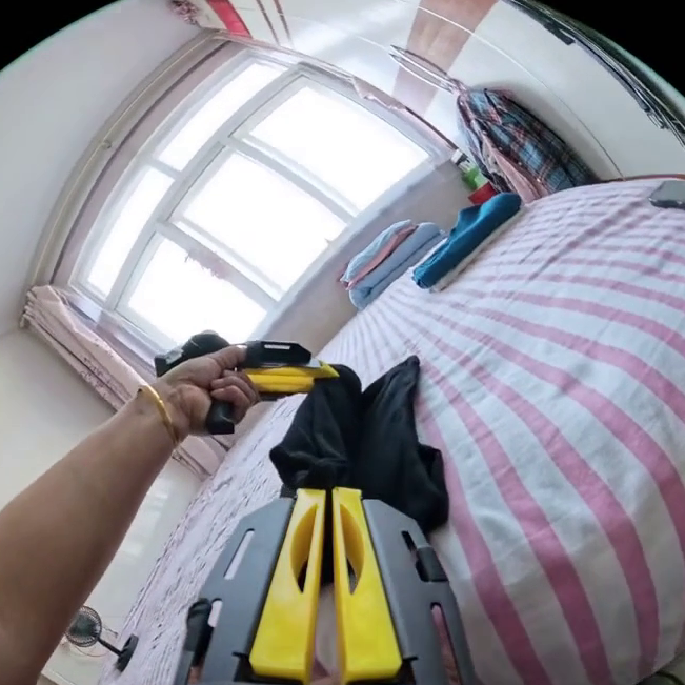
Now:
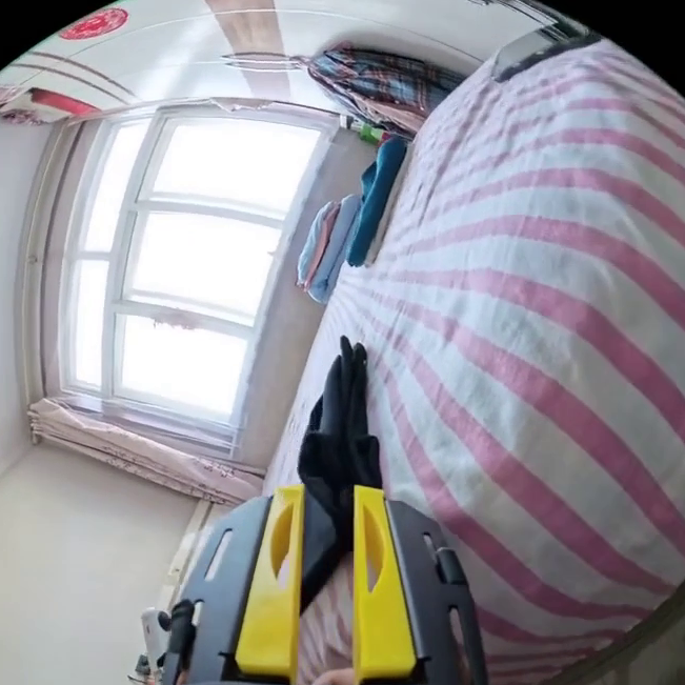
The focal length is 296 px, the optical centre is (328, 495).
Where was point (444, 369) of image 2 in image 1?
[560, 417]
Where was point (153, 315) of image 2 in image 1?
[189, 249]
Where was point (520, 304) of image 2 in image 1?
[659, 396]
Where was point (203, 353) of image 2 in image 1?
[219, 306]
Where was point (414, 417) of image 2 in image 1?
[511, 448]
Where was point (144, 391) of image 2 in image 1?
[146, 319]
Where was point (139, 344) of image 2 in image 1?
[162, 271]
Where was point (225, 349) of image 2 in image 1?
[242, 311]
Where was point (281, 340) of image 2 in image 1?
[300, 326]
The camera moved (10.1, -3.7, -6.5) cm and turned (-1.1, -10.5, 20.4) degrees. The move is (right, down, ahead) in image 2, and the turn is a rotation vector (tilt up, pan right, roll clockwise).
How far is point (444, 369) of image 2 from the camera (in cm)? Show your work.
Match in image 1: (560, 417)
Lens distortion: too large to triangulate
Estimated depth ≈ 23.7 cm
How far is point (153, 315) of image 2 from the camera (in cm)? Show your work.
Match in image 1: (189, 249)
Lens distortion: too large to triangulate
Estimated depth ≈ 266.6 cm
